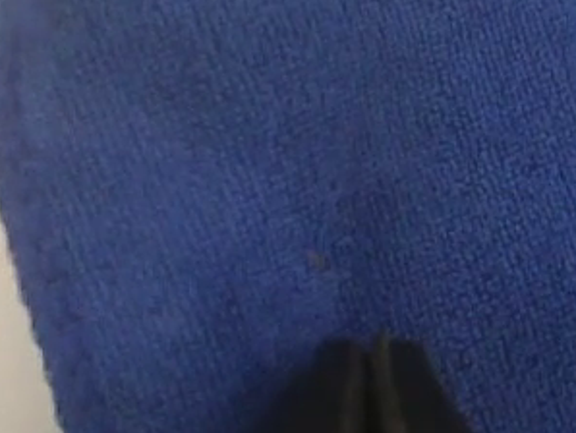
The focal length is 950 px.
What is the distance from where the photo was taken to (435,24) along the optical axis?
0.423 ft

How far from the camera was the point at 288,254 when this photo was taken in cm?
12.3

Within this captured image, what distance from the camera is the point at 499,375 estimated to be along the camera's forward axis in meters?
0.13

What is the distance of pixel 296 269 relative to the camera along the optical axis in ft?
0.41

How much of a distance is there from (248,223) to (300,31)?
0.03 m

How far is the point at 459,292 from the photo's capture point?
12.7cm

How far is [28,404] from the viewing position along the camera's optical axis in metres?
0.12

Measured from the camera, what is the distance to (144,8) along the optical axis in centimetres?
12.2

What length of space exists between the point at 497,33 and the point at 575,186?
0.02 metres

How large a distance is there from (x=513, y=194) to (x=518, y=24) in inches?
0.95

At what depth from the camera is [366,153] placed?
12.6cm

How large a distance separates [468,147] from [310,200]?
23mm

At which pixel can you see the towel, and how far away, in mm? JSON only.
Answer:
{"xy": [549, 66], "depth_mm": 131}

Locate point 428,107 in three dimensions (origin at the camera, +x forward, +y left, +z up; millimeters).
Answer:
(128, -19, 15)

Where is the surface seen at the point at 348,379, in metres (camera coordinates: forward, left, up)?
(0.104, -0.007, -0.018)
